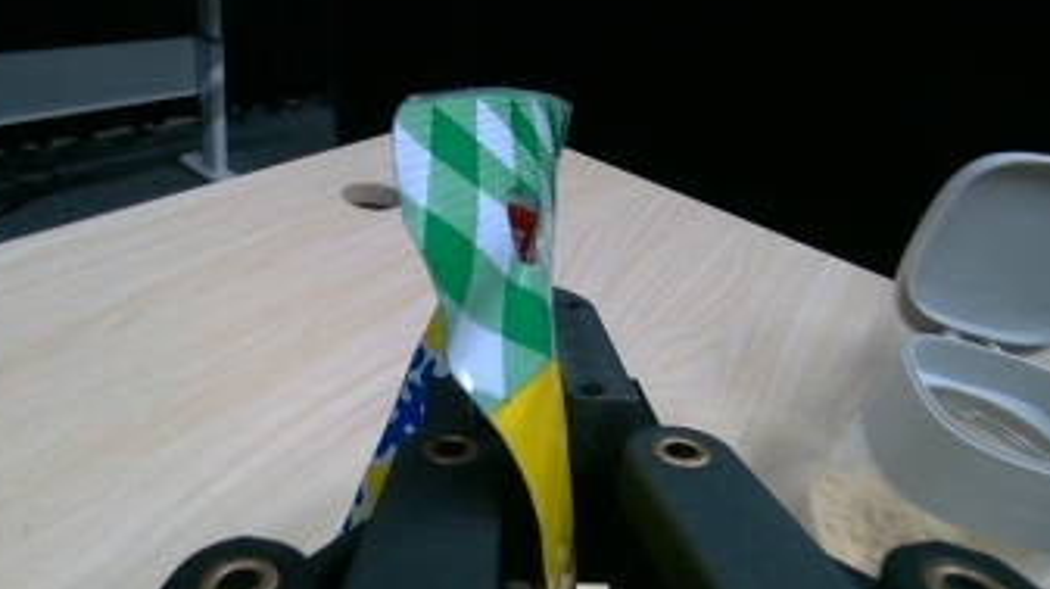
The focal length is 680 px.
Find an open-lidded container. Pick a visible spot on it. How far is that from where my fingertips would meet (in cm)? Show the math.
Where the fingertips would meet: at (526, 338), depth ~ 11.2 cm
Open-lidded container: at (1017, 416), depth ~ 27.5 cm
Ahead = object depth - fingertip depth = 27.5 - 11.2 = 16.3 cm
Right of the fingertips ~ 21.8 cm
Down from the fingertips ~ 4.2 cm
Straight-line distance = sqrt(ahead**2 + right**2 + down**2) = sqrt(16.3**2 + 21.8**2 + 4.2**2) = 27.5 cm
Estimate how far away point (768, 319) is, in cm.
47.6
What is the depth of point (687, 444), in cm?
7.4
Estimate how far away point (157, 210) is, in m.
0.47
